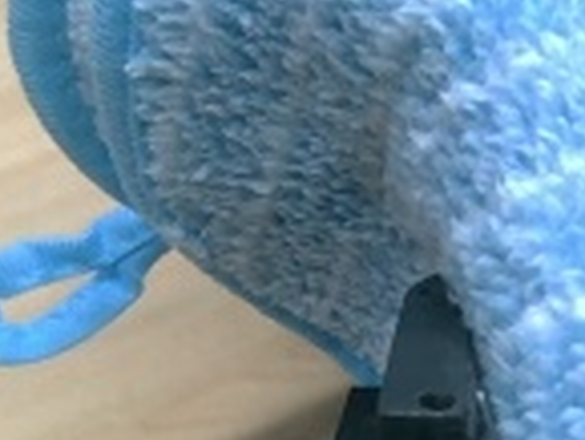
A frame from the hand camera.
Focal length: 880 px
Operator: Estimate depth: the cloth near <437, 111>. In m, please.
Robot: 0.086 metres.
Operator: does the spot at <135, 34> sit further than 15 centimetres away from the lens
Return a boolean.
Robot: False
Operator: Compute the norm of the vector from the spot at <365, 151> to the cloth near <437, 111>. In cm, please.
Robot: 1.3 centimetres.
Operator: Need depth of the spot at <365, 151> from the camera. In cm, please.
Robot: 9.7 centimetres.
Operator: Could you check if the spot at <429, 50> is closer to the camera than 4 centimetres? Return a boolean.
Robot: False
